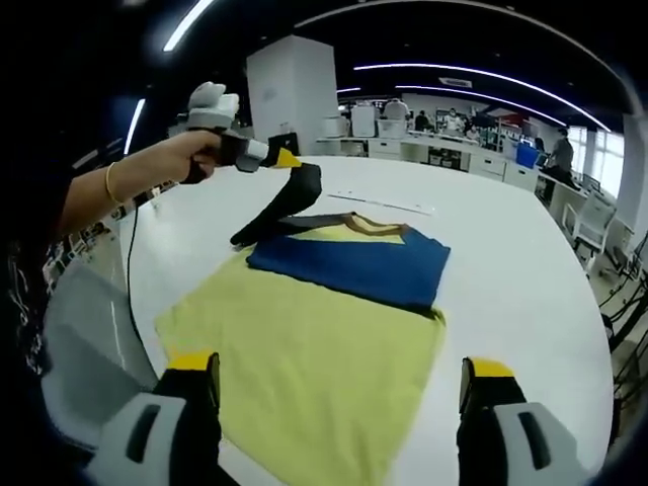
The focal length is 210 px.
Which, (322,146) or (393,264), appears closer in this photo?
(393,264)

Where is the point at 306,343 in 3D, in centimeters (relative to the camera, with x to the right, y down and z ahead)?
(-3.2, 9.4, 22.2)

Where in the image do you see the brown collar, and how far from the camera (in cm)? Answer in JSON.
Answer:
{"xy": [375, 225], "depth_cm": 42.2}

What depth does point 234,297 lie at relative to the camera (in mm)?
289

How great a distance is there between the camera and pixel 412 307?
24.8cm

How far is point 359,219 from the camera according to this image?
0.438 m

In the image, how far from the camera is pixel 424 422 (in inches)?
5.38

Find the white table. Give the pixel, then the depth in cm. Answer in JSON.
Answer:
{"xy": [507, 252], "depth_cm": 31.9}

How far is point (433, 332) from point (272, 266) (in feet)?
0.834

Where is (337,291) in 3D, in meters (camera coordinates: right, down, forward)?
(0.003, 0.043, 0.287)

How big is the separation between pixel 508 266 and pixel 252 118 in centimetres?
362.6

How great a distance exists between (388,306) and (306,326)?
0.104 m

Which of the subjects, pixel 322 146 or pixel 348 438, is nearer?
pixel 348 438

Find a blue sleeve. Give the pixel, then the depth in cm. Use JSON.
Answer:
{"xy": [354, 265], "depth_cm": 31.9}

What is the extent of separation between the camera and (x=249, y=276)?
0.324 meters

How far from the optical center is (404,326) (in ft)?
0.753

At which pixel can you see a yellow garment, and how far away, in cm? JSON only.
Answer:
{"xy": [315, 354], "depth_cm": 21.0}

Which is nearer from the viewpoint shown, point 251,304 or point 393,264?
point 251,304

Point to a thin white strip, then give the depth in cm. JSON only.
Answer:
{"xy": [380, 204], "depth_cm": 52.2}

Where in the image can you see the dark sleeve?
(278, 207)

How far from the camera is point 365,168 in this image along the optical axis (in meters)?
0.859

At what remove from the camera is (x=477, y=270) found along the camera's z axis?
0.953ft

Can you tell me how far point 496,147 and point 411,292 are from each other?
19.113 ft
